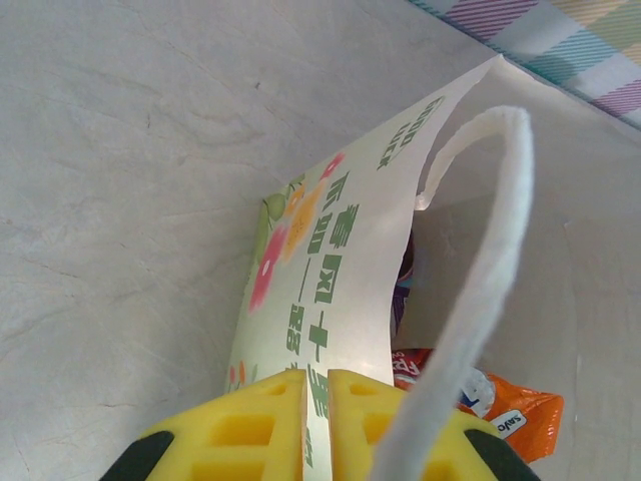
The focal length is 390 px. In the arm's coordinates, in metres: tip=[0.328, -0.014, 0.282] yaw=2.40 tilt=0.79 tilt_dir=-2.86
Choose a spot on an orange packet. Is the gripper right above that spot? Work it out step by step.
Orange packet: at (526, 415)
Where the gripper would land: (167, 341)
Error right in the image ≈ 0.127 m
Error up in the image ≈ -0.028 m
Image right, in the arm's axes = (cos(yaw), sin(yaw)) = (cos(2.40), sin(2.40)) = (-0.737, 0.675)
Image up, in the arm's axes = (-sin(yaw), cos(yaw)) = (-0.675, -0.737)
Move = error right × image right + error up × image up = 0.127 × (-0.737, 0.675) + (-0.028) × (-0.675, -0.737) = (-0.075, 0.106) m
Goal = tip + move = (0.328, -0.014) + (-0.075, 0.106) = (0.253, 0.092) m
Distance to move = √((-0.075)² + 0.106²) = 0.130 m
Lined up (within 0.02 m)? 0.130 ≥ 0.02, so no
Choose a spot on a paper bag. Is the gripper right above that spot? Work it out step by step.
Paper bag: at (333, 235)
Where the gripper would land: (167, 341)
Error right in the image ≈ 0.033 m
Error up in the image ≈ 0.050 m
Image right, in the arm's axes = (cos(yaw), sin(yaw)) = (cos(2.40), sin(2.40)) = (-0.737, 0.675)
Image up, in the arm's axes = (-sin(yaw), cos(yaw)) = (-0.675, -0.737)
Move = error right × image right + error up × image up = 0.033 × (-0.737, 0.675) + 0.050 × (-0.675, -0.737) = (-0.058, -0.015) m
Goal = tip + move = (0.328, -0.014) + (-0.058, -0.015) = (0.270, -0.029) m
Distance to move = √((-0.058)² + (-0.015)²) = 0.060 m
Lined up (within 0.02 m)? 0.060 ≥ 0.02, so no
